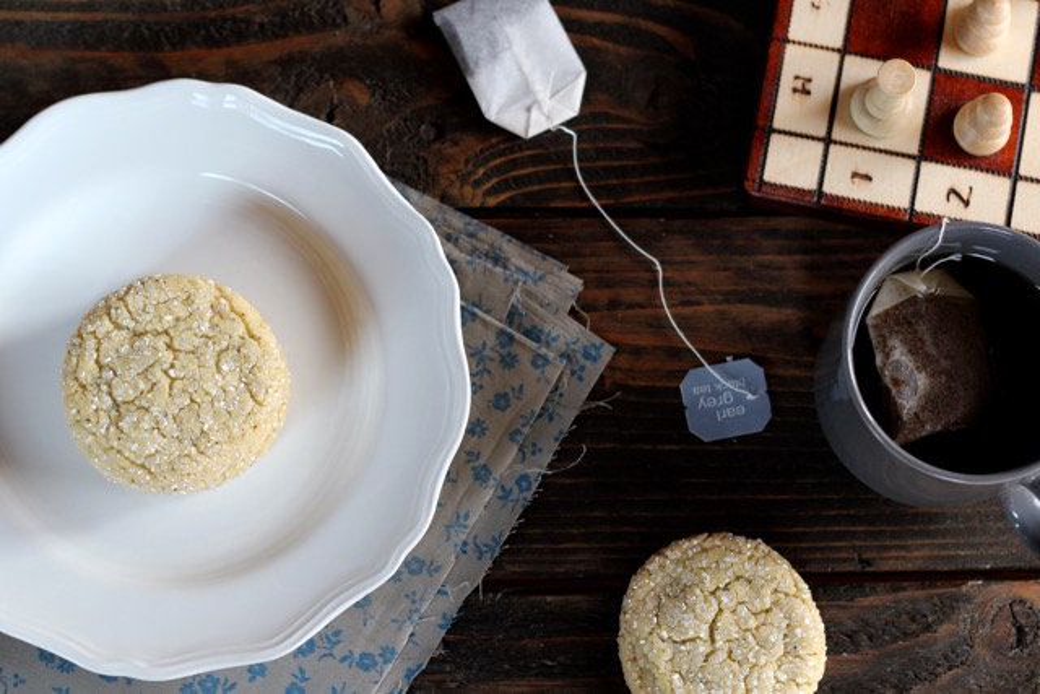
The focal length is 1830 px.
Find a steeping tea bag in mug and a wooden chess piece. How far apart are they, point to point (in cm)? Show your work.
Steeping tea bag in mug: at (928, 353), depth ~ 56.9 cm
Wooden chess piece: at (884, 99), depth ~ 58.2 cm
Offset across the image ~ 8.1 cm
Depth offset = 58.2 - 56.9 = 1.3 cm
Total distance = sqrt(offset across the image**2 + depth offset**2) = sqrt(8.1**2 + 1.3**2) = 8.2 cm
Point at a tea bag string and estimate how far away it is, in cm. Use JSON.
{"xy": [645, 255], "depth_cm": 61.8}
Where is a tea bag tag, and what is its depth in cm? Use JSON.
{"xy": [725, 400], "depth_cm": 61.6}
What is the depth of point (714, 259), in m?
0.620
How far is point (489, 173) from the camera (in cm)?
61.8
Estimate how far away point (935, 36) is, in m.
0.604
